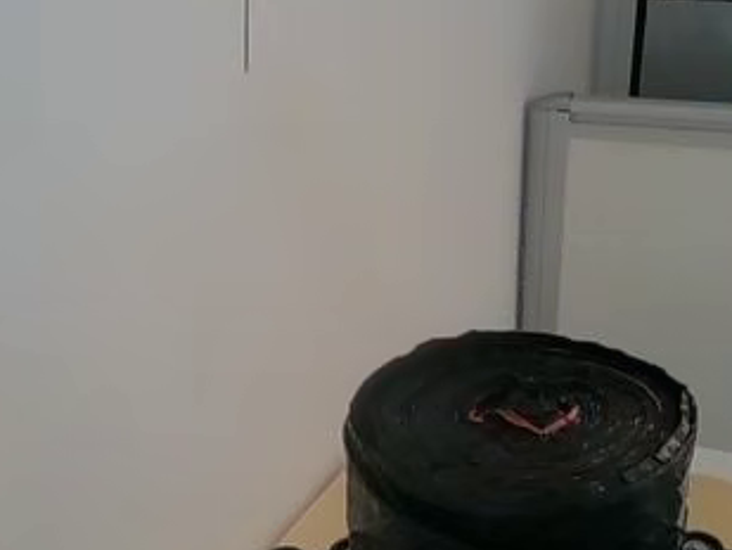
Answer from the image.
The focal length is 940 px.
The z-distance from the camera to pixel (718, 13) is 95.9 cm.
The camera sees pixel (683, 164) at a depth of 74.9 cm.
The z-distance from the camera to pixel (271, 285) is 44.4 cm.
